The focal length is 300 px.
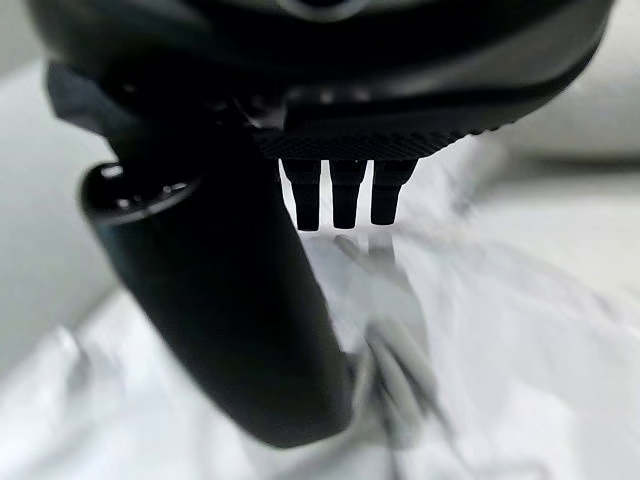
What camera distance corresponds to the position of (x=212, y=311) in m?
0.068

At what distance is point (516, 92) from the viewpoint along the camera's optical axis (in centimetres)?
6.4

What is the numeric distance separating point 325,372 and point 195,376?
0.118 ft

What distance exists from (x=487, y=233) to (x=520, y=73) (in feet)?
0.776

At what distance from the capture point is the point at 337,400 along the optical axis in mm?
96

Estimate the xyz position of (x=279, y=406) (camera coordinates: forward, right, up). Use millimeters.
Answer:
(84, -11, -44)

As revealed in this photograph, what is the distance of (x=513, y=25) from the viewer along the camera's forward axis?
52 millimetres

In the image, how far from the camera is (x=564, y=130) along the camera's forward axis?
262 mm

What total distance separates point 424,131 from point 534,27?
0.082ft

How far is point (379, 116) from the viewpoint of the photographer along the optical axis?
0.208 ft

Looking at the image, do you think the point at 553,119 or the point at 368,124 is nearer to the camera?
the point at 368,124

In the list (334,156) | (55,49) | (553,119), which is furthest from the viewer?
(553,119)

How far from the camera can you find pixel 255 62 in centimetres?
5.3

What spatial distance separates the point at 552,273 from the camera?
8.71 inches

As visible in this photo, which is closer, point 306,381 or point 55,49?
point 55,49

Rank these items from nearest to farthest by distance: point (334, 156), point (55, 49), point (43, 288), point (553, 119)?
1. point (55, 49)
2. point (334, 156)
3. point (553, 119)
4. point (43, 288)

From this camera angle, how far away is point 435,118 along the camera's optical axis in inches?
2.61

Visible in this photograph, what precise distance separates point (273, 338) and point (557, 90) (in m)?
0.090

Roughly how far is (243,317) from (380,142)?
53 millimetres

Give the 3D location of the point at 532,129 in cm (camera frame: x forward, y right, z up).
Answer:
(27.6, 19.5, 11.1)

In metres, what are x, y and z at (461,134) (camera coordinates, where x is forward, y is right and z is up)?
(0.074, 0.035, 0.028)

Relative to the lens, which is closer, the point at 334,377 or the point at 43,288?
the point at 334,377
